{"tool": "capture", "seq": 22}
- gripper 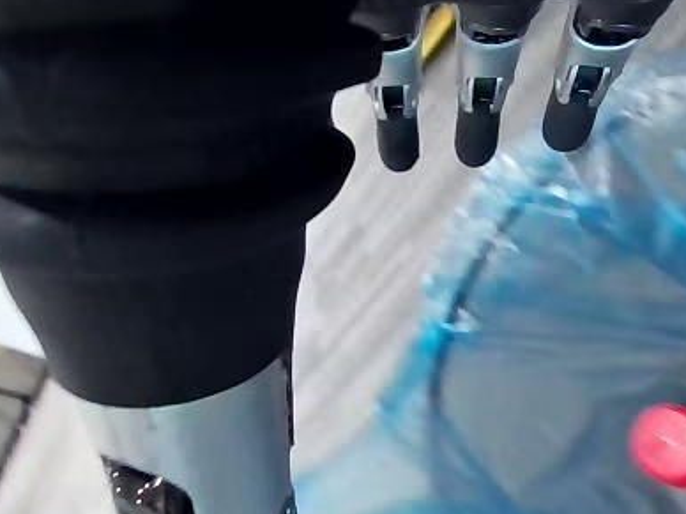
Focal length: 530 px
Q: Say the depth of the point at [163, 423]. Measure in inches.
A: around 2.8 inches
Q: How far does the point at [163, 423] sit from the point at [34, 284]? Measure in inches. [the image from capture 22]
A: around 0.9 inches
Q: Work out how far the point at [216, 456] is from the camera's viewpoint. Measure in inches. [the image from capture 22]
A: around 3.0 inches
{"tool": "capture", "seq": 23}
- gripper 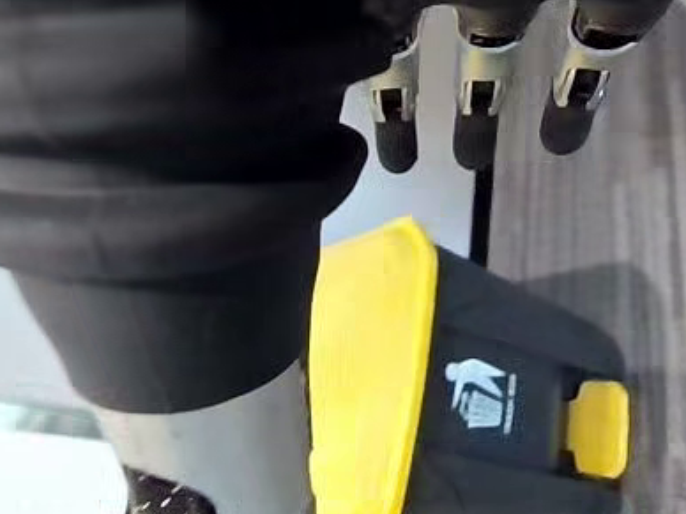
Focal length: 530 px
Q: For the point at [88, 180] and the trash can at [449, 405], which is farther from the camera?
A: the trash can at [449, 405]
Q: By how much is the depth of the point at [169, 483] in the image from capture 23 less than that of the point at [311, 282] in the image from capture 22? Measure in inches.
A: 35.6 inches
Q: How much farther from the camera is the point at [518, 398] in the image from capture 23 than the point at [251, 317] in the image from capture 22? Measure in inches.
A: 19.3 inches
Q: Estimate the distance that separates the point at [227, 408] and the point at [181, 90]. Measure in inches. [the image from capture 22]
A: around 1.7 inches
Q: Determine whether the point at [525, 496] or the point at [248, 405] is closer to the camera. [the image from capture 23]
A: the point at [248, 405]
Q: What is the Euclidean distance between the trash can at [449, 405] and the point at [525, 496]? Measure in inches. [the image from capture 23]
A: around 5.8 inches
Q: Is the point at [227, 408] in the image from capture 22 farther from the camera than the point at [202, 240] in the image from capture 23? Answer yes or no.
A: yes
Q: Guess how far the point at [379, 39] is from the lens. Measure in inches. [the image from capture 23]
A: around 2.3 inches
